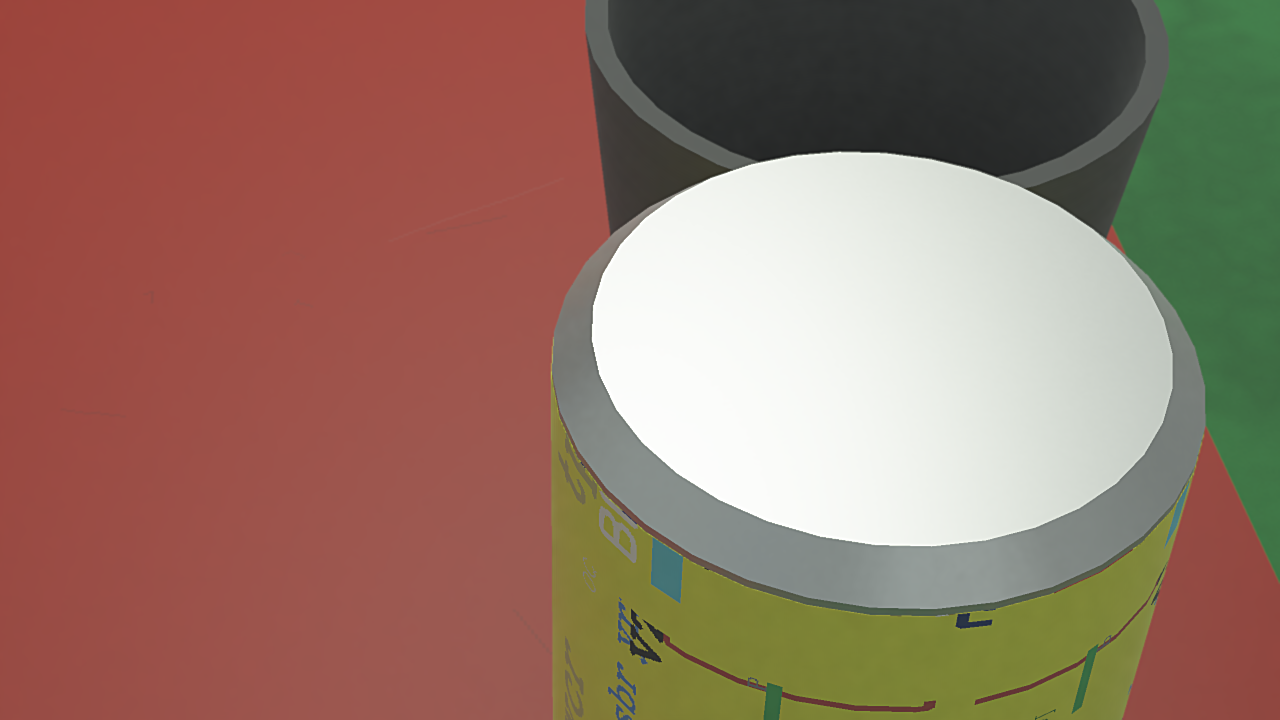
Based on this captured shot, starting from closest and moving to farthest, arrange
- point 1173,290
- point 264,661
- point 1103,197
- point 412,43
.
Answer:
point 1103,197, point 264,661, point 1173,290, point 412,43

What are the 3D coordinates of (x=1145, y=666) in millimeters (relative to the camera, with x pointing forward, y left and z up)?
(339, -80, -49)

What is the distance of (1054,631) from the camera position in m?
0.20

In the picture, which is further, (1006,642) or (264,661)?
(264,661)

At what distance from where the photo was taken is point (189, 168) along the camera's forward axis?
1.395 ft

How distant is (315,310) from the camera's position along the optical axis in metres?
0.40

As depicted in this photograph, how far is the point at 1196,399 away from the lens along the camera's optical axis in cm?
21.2

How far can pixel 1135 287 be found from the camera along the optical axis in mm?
220

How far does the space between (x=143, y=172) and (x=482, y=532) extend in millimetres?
119

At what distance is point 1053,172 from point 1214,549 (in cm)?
12.2

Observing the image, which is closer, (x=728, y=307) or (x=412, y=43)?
(x=728, y=307)

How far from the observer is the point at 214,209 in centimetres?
41.6

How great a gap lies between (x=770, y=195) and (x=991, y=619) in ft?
0.19

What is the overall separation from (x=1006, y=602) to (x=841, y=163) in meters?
0.06

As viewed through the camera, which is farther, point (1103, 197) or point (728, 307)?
point (1103, 197)

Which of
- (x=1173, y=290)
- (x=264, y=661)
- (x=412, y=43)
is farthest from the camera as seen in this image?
(x=412, y=43)

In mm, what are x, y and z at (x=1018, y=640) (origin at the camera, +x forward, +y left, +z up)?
(199, -35, -26)

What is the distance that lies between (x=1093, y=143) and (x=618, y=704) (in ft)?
0.31

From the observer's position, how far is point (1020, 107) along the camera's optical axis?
315 millimetres

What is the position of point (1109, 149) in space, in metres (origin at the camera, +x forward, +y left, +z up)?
(0.262, -0.058, 0.026)

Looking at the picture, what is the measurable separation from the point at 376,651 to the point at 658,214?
0.13 metres

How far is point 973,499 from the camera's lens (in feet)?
0.65

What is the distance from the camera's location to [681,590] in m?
0.20
